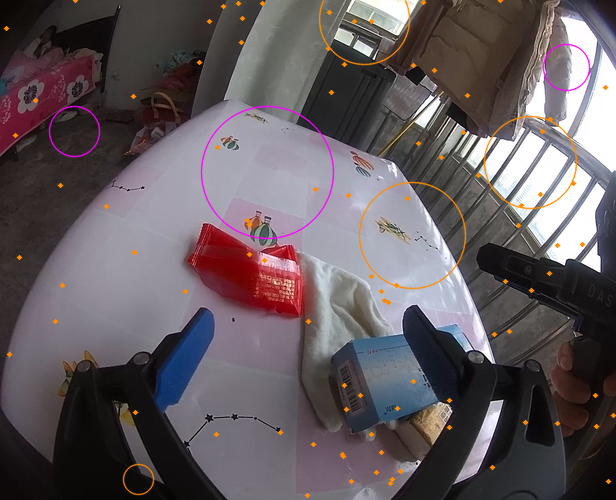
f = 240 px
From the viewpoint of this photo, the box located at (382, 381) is 5.6in away.
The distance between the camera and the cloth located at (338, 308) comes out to 9.0in.
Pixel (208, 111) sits 18.2in from the camera.
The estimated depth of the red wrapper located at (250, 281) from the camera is 7.3in.
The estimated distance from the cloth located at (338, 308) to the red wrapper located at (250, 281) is 3.7in.
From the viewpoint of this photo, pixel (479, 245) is 37.1in away.
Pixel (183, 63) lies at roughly 35.0in from the camera.
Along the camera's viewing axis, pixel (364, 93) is 34.7in out.
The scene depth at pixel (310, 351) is 7.2in.
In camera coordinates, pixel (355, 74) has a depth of 32.4in.
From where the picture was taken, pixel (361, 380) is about 5.7in away.
